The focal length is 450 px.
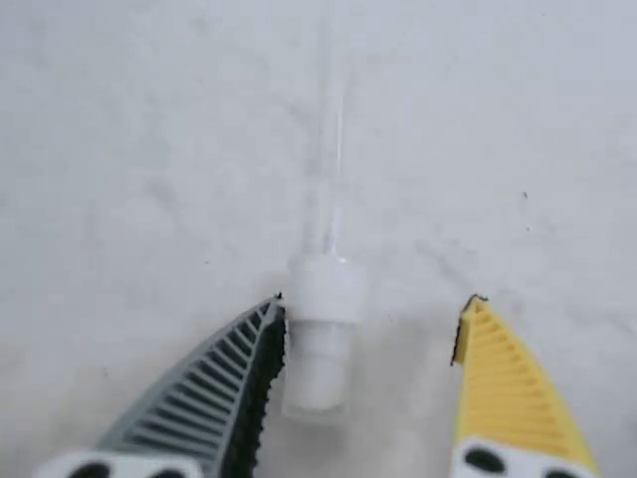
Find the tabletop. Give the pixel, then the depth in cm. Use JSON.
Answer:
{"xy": [150, 149], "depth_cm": 14.8}

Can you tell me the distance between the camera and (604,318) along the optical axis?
0.138 m

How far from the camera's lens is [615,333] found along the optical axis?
13.6 centimetres

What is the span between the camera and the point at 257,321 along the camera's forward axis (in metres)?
0.118

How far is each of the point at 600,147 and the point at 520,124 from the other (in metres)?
0.028

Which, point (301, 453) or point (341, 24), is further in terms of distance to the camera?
point (341, 24)

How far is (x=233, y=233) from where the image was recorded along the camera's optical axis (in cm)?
14.1

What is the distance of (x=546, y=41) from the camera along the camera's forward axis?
0.539 ft

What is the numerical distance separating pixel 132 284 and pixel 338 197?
0.069 m

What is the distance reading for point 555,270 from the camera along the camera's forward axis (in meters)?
0.141

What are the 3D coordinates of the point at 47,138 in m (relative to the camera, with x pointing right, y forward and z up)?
(-0.089, 0.148, 0.033)

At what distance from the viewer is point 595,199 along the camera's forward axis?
0.148 m

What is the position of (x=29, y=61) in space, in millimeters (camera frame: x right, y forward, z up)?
(-101, 156, 62)

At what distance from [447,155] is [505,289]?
0.155 feet

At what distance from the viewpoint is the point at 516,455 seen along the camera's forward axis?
0.076 meters

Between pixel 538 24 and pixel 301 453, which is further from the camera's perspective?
pixel 538 24
